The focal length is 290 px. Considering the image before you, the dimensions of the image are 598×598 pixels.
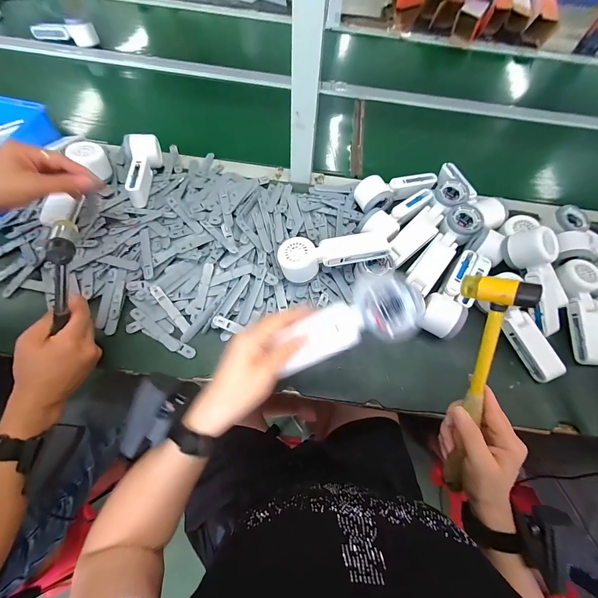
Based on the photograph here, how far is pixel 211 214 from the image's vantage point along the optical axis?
49.9cm

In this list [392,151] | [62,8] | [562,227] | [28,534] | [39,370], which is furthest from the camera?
[392,151]

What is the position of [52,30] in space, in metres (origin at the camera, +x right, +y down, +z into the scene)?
(-0.662, -0.718, 0.765)

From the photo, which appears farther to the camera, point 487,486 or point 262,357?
point 487,486

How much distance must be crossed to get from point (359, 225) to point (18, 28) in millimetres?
1413

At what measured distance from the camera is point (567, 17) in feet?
3.327

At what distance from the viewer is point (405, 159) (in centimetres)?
166.8

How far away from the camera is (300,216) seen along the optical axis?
505mm

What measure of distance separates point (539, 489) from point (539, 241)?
0.524 metres

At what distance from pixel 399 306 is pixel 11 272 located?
0.597 m

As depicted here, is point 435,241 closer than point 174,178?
Yes

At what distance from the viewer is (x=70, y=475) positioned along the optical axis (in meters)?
0.488

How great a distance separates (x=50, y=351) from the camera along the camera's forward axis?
0.336 m

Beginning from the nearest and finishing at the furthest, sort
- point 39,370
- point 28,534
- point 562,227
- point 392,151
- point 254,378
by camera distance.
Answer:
point 254,378
point 39,370
point 28,534
point 562,227
point 392,151

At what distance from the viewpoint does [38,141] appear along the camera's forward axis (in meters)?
0.527

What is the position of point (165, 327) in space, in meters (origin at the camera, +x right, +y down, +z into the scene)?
(-0.202, 0.043, 0.431)

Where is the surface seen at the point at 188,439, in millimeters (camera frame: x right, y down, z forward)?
(-98, 125, 253)

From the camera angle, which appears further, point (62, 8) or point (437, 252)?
point (62, 8)

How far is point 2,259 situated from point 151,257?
262mm

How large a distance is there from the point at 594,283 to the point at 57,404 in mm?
807

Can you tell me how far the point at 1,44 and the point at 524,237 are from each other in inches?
52.98

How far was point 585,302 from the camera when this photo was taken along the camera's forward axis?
0.454 meters

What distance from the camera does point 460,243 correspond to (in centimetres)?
50.0
